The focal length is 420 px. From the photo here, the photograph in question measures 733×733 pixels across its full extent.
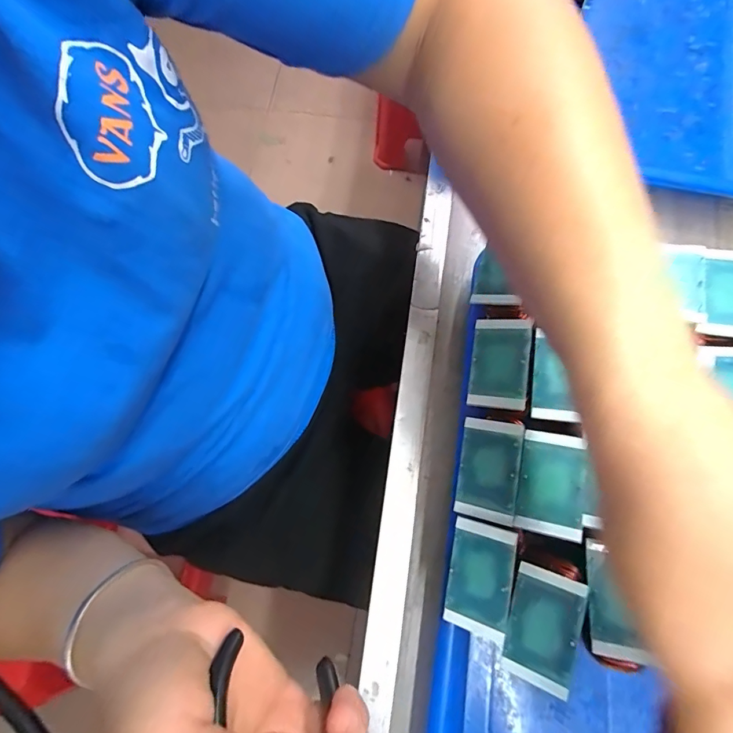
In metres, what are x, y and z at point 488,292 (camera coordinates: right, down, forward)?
(0.071, -0.043, 0.245)

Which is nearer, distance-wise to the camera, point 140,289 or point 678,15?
point 140,289

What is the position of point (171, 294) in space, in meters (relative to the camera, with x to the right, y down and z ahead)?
(-0.099, -0.037, 0.215)

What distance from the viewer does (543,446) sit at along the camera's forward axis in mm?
219

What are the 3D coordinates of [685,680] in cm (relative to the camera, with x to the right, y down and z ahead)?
(7.3, 7.2, 9.8)

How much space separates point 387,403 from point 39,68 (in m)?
0.406

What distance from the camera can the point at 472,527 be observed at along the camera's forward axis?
211 mm

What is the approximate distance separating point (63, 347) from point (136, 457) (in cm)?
10.5

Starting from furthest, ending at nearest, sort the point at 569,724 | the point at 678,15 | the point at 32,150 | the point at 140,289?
the point at 678,15
the point at 569,724
the point at 140,289
the point at 32,150

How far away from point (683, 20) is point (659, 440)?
45.9 centimetres

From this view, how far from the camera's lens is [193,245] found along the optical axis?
21.3 centimetres

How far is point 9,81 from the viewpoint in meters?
0.139

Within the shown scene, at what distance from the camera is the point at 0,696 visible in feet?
0.424

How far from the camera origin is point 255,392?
0.315m

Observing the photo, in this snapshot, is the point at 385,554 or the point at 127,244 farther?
the point at 385,554

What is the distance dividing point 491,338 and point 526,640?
150mm

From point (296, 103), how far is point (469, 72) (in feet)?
3.780

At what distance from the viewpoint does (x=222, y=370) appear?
28.4cm

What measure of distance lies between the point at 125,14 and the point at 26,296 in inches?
4.52

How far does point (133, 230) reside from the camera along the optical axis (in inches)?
7.41

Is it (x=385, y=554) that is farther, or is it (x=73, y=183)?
(x=385, y=554)

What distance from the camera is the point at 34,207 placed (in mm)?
164

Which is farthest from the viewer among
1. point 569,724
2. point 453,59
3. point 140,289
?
point 569,724
